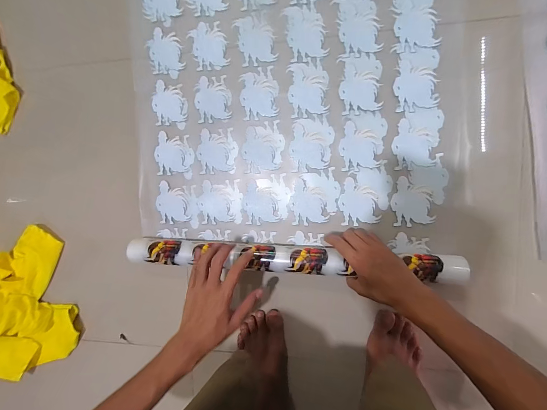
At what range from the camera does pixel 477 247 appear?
458 millimetres

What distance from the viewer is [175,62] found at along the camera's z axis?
0.53 m

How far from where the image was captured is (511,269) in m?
0.46

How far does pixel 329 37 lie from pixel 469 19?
0.23 metres

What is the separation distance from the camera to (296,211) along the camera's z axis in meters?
0.51

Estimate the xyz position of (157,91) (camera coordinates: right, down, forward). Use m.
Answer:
(-0.234, -0.230, 0.539)

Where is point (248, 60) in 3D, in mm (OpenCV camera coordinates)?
(-48, -274, 504)

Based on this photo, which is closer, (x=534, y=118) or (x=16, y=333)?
(x=534, y=118)

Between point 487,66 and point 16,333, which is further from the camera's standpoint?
point 16,333

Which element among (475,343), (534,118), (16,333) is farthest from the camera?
(16,333)

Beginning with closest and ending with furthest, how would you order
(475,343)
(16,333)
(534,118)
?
(475,343) → (534,118) → (16,333)

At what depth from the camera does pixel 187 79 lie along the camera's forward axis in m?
0.53

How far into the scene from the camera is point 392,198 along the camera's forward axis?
47.6 centimetres

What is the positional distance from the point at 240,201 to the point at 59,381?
5.056ft

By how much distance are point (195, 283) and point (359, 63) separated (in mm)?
467

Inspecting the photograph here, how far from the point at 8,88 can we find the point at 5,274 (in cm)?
41.7

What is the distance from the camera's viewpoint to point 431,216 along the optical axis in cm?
47.0

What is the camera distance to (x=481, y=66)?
1.429ft

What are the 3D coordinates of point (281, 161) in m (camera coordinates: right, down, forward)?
(0.015, -0.083, 0.504)

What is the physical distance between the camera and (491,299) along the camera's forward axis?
1.514 feet

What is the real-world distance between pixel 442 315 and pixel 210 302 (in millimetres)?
317

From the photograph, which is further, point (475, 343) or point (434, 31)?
point (434, 31)

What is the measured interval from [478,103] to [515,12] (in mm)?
150
